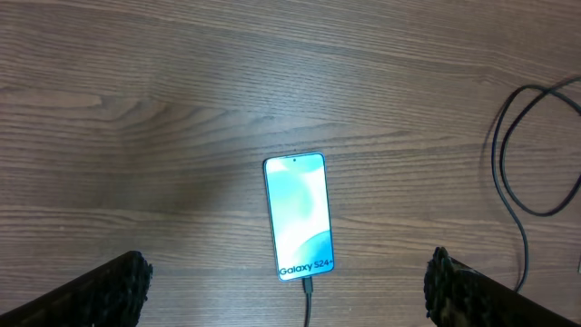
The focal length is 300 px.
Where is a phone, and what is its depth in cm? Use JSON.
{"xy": [295, 177], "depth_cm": 36.1}
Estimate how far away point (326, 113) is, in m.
0.369
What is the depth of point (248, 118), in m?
0.349
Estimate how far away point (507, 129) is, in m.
0.430
